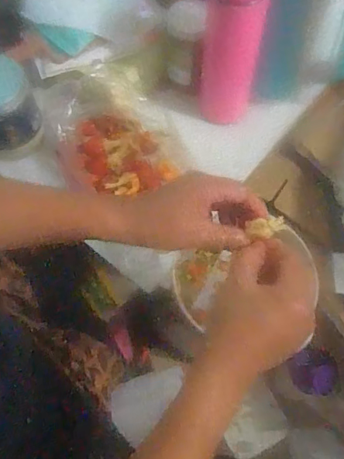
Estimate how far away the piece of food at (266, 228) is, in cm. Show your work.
Opposite edges: (245, 233), (285, 223)
Real span ≈ 3.4 cm
Span in pixels = sqrt((285 - 245)^2 + (233 - 223)^2) = 41 px
Focal length ≈ 460 px
Depth = focal length * real span / span in pixels = 460 * 3.4 / 41 = 38.1 cm
